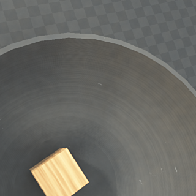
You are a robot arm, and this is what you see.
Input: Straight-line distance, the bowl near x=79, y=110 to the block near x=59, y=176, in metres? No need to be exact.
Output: ~0.05 m
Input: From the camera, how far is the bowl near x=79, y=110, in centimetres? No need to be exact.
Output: About 20 cm from the camera.
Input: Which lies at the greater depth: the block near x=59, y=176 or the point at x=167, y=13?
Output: The point at x=167, y=13 is farther.
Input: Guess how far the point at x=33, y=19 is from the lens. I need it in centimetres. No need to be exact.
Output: The depth is 21 cm.
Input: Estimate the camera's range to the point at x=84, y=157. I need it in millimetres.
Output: 202 mm from the camera.
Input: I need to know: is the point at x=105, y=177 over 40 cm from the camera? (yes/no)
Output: no
